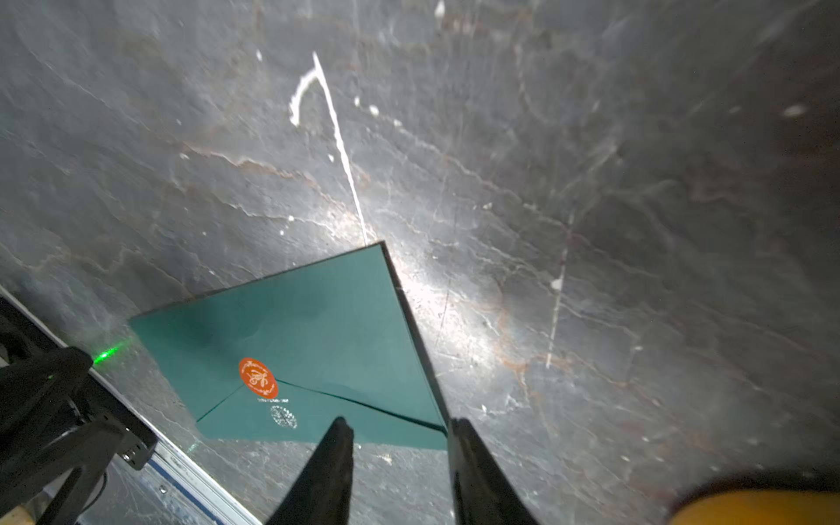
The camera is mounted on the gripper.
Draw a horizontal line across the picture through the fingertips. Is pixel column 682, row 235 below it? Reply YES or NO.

NO.

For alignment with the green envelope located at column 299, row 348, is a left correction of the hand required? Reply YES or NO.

YES.

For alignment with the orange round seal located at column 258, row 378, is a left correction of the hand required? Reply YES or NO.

YES.

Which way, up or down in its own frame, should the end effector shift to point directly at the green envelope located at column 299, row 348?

Down.

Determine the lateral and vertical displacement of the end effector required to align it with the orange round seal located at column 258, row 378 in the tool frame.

Left: 94 mm and down: 57 mm.

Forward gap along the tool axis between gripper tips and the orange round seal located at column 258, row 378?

74 mm.

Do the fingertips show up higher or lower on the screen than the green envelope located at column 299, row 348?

Lower.

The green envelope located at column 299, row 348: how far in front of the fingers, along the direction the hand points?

64 mm.

